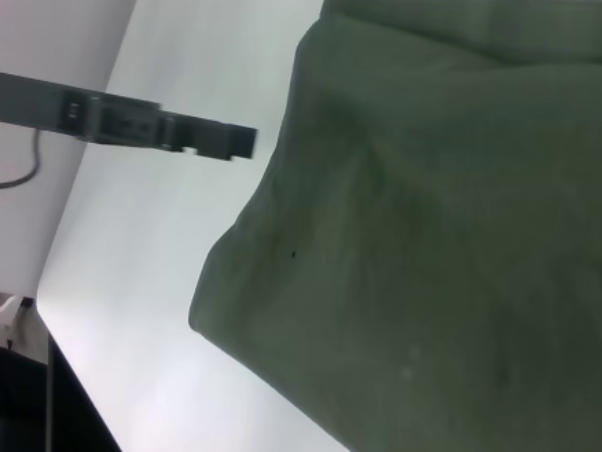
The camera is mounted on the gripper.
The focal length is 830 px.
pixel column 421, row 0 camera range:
40.5 centimeters
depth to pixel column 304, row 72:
46.1 centimeters
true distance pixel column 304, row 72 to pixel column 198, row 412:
21.1 centimeters
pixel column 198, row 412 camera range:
50.5 centimeters
